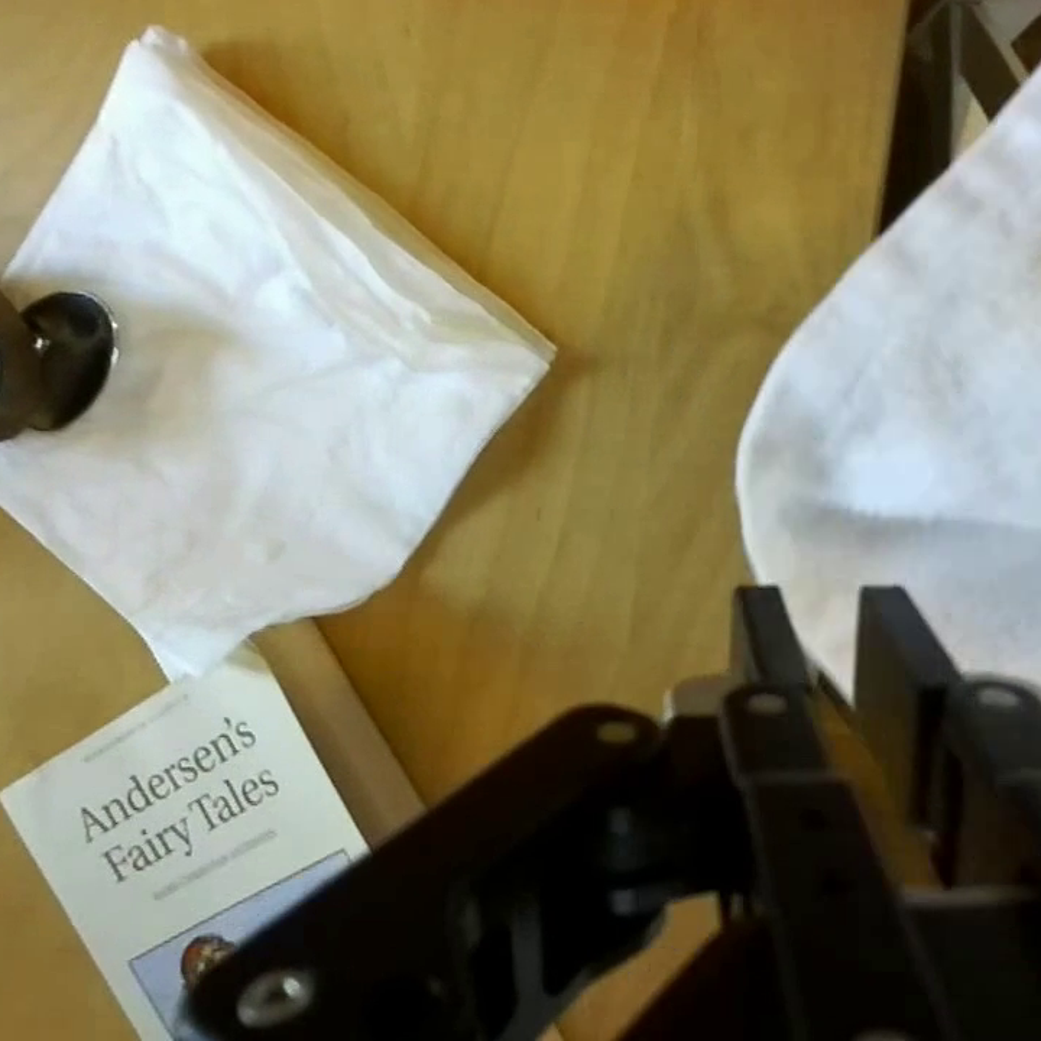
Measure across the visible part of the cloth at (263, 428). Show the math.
Actual size ≈ 17.1 cm
Endpoints: (28, 237), (411, 549)
Size in the image = √((411 - 28)² + (549 - 237)²) = 494 px
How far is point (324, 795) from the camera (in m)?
0.324
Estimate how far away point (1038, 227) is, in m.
0.290
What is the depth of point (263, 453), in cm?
34.2
